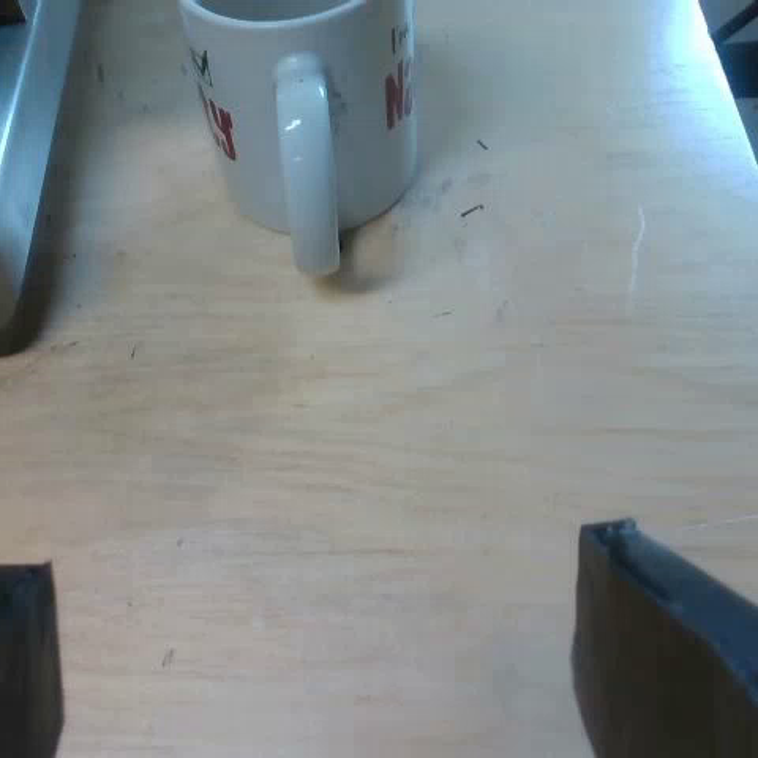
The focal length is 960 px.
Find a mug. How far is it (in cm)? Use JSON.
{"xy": [310, 95], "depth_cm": 30.0}
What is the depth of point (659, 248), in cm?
35.2
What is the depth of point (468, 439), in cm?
31.8
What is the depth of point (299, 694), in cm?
27.8
